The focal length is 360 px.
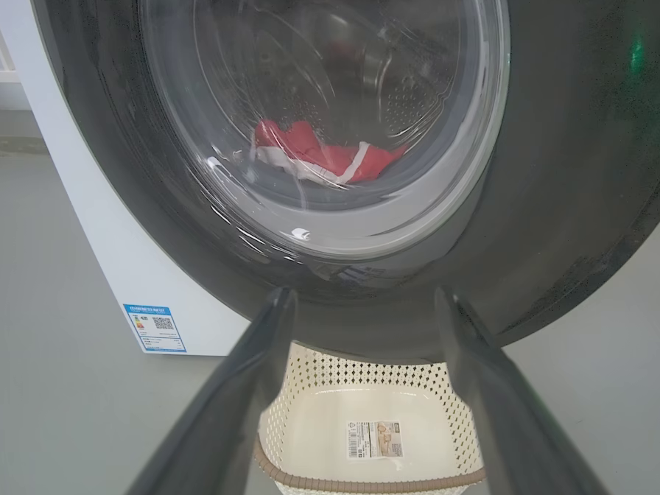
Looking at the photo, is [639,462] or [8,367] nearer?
[639,462]

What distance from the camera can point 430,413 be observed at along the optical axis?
1.750ft

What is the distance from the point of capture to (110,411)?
56.5 centimetres

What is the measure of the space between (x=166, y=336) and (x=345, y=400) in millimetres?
296

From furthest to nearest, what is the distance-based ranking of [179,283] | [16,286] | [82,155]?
[16,286], [179,283], [82,155]

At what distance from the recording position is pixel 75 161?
1.333 feet

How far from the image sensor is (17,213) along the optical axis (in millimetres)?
902

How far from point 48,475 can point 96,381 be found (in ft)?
0.46

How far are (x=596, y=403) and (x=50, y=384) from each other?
884 millimetres

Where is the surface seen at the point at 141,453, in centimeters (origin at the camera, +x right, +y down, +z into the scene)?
(-25.6, 28.2, 51.3)

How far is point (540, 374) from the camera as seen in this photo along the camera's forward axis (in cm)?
59.2

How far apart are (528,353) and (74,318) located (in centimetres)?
84.6

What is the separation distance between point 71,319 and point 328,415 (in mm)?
520

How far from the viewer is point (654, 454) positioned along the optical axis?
47.9 cm

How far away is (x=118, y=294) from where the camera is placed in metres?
0.54

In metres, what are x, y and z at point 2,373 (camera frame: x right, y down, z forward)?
(-0.535, 0.207, 0.616)

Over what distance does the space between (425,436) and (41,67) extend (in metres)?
0.62

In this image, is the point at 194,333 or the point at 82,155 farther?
the point at 194,333

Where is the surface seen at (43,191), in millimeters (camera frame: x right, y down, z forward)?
(-735, -144, 965)

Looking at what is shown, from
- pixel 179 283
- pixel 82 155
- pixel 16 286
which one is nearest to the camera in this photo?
pixel 82 155

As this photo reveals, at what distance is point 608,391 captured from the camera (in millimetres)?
565

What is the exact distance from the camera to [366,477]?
1.528 feet

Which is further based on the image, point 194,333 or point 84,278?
point 84,278
